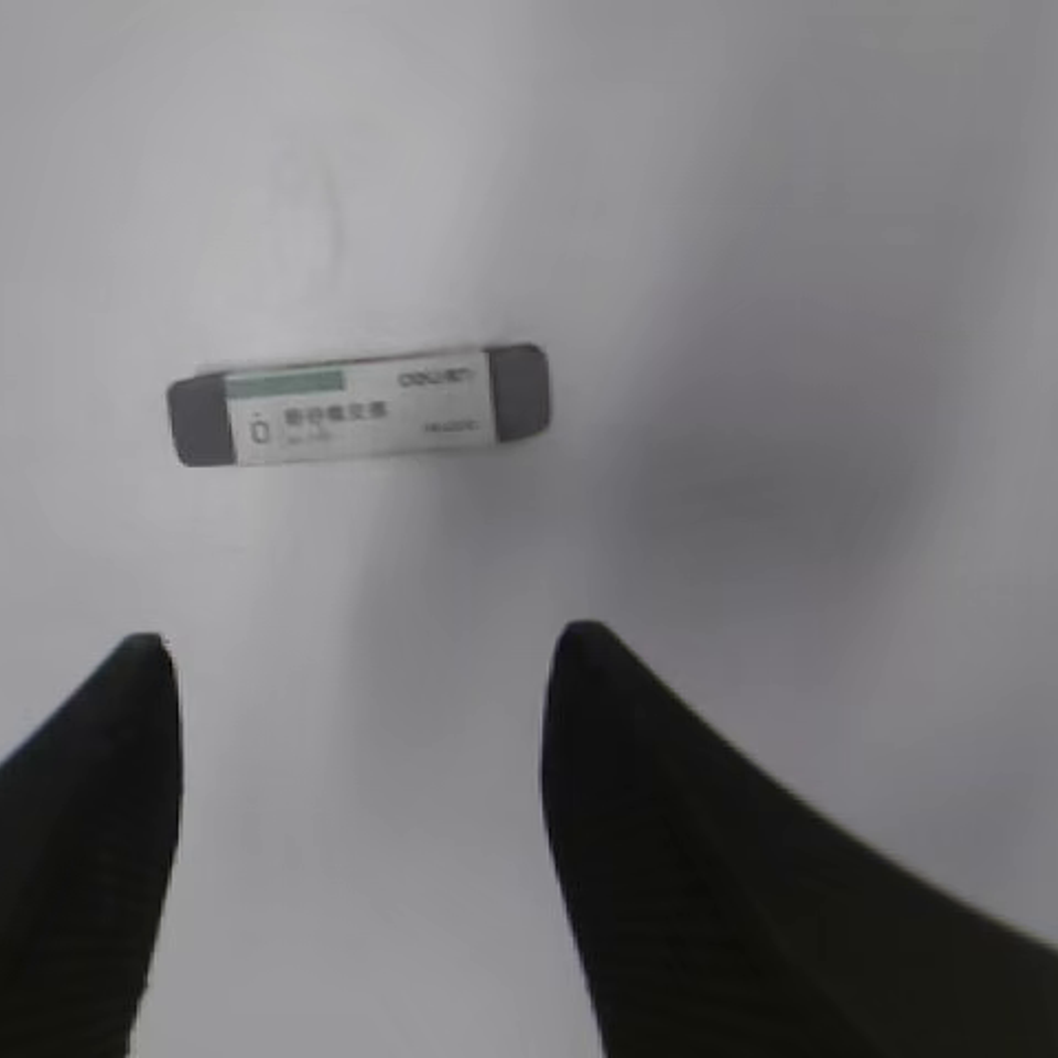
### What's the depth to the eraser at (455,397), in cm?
Maybe 17.8cm.

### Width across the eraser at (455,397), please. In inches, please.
That'd be about 0.6in.

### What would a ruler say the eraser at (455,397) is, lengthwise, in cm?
It's about 6.3cm long.

